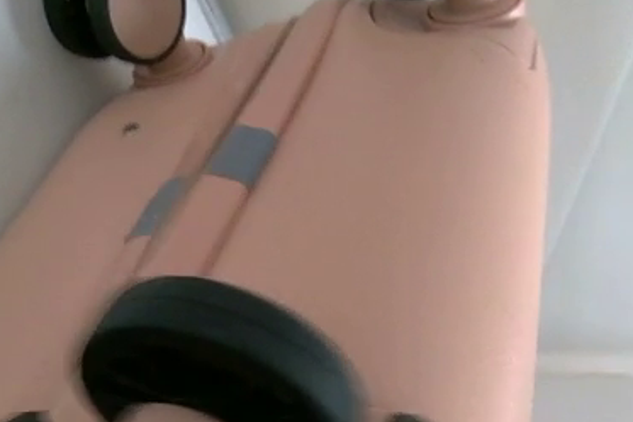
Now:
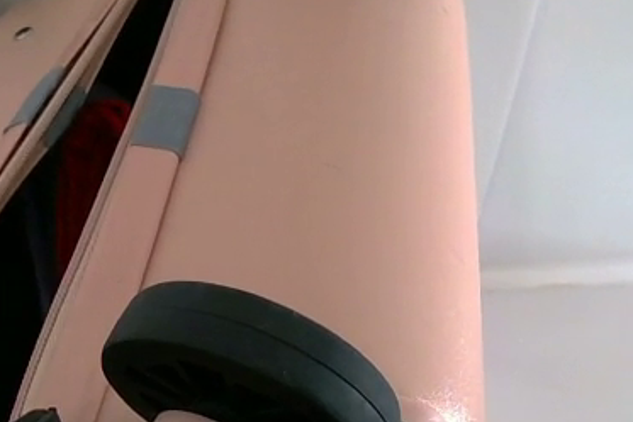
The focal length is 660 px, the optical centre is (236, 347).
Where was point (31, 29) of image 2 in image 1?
[138, 127]
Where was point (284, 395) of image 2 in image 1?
moved
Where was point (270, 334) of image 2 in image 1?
moved
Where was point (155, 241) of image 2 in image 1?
moved
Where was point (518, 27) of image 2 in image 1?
[589, 128]
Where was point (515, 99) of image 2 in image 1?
[577, 194]
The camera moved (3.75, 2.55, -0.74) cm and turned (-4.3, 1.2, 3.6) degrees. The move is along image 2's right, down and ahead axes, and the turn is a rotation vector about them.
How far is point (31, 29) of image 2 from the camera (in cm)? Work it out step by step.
Match in image 1: (138, 127)
Lens distortion: small
Corrected for the turn = (138, 127) rotated by (4.3, -1.2, -3.6) degrees = (105, 77)
Parallax in x = 105 - 31 = 74 px
Pixels from centre = 105 - 236 = -131 px
Depth = (focal length * move right - pixels from centre * move ahead) / parallax = (660 * 3.75 - (-131) * (-0.74)) / 74 = (2475 - 96.94) / 74 = 2378.06 / 74 = 32.1 cm
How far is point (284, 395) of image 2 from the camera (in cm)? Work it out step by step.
Match in image 1: it moved, so can't triangulate
Depth ≈ 9.8 cm
